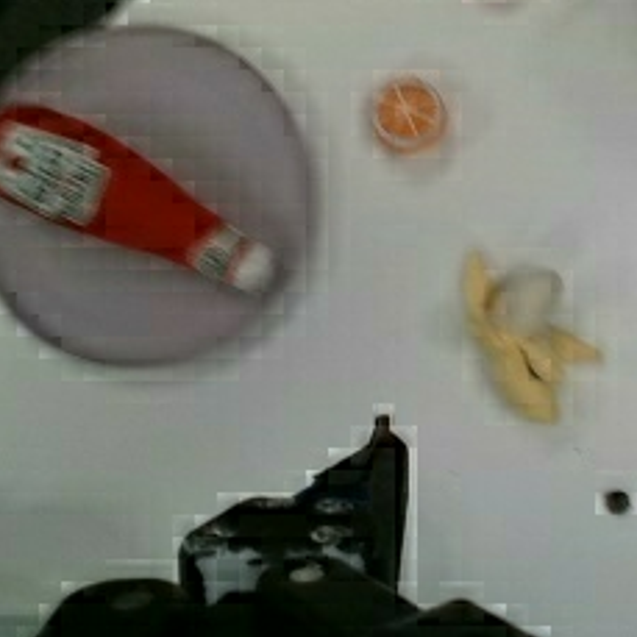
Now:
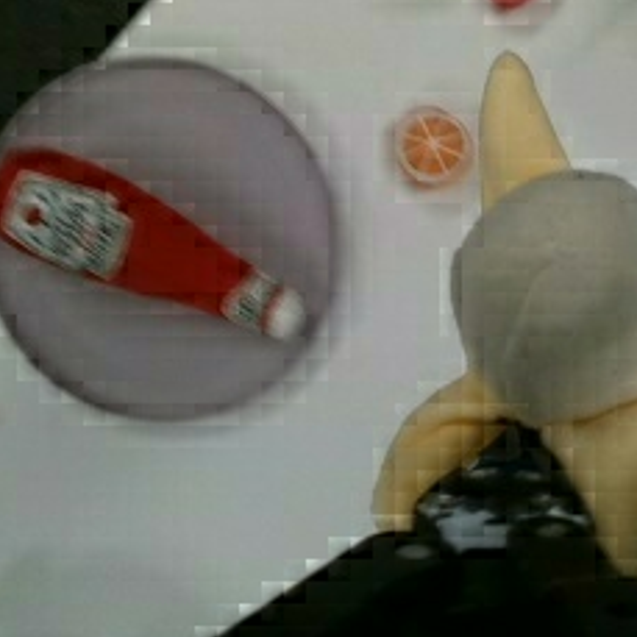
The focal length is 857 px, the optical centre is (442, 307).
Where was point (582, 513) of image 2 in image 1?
on the gripper
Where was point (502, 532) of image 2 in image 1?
on the gripper
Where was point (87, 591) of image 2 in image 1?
hidden
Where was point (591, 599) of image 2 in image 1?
on the gripper
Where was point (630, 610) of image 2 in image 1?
on the gripper
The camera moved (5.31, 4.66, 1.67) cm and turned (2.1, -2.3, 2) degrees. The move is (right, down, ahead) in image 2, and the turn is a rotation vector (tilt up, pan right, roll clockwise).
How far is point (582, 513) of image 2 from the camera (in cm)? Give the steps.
Match in image 1: it moves with the camera, so can't triangulate
Depth ≈ 12.4 cm
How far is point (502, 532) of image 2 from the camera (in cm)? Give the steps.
Match in image 1: it moves with the camera, so can't triangulate
Depth ≈ 11.5 cm
